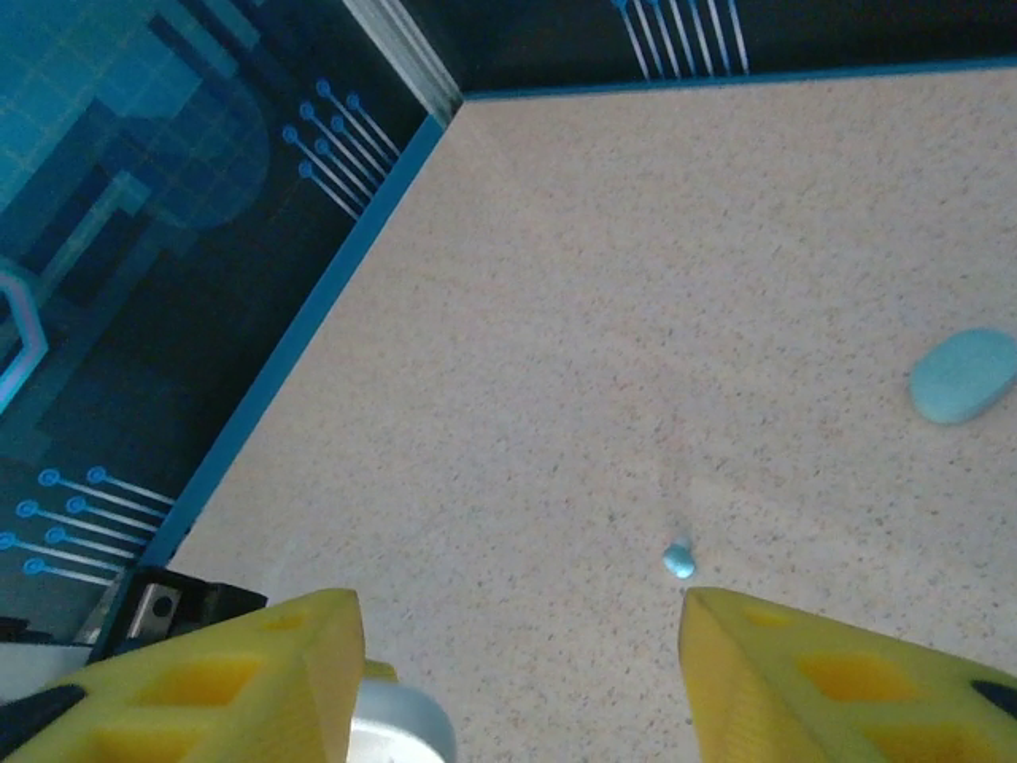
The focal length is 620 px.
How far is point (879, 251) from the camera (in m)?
0.44
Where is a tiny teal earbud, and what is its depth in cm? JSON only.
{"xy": [679, 558], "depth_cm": 39.8}
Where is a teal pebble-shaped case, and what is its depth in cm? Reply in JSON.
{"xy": [963, 375], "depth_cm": 35.2}
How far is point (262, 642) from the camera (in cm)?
7.2
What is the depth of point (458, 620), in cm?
47.2
